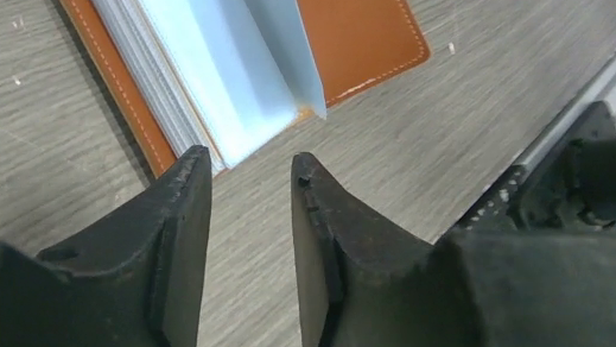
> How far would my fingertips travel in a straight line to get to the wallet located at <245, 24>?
approx 3.7in
